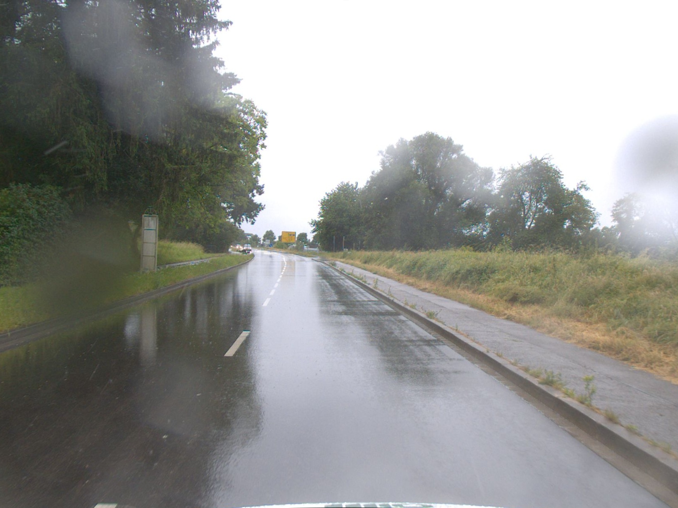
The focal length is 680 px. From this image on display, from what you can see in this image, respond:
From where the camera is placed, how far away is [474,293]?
22.1 m

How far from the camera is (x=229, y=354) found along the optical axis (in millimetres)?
10252

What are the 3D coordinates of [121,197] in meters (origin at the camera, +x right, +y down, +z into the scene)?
(-8.72, -2.14, 27.51)

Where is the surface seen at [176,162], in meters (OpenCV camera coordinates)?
(-7.08, -3.79, 29.84)

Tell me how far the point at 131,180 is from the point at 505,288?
15631mm

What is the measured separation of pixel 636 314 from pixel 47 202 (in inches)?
729

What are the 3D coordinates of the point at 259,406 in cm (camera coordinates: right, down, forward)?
(-78, 144, 679)

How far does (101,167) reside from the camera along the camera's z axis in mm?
25537

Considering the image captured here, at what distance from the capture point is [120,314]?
18860mm

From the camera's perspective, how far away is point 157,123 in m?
28.9

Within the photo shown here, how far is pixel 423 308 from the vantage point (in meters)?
17.3

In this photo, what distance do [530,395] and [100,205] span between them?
22311 mm

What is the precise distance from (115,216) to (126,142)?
3.49 m

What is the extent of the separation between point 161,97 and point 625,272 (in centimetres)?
1798

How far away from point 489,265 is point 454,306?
5.55m

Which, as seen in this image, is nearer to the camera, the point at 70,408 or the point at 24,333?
the point at 24,333

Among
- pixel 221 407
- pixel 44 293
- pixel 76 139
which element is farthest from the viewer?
pixel 76 139

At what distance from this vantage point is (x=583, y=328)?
12.5m

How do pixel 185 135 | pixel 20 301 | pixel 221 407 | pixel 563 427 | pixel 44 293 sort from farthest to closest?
pixel 185 135 → pixel 44 293 → pixel 20 301 → pixel 221 407 → pixel 563 427

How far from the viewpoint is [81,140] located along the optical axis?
79.8 ft

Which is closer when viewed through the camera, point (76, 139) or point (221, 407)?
point (221, 407)

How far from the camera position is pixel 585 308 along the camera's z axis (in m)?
14.3

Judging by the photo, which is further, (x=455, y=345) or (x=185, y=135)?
(x=185, y=135)
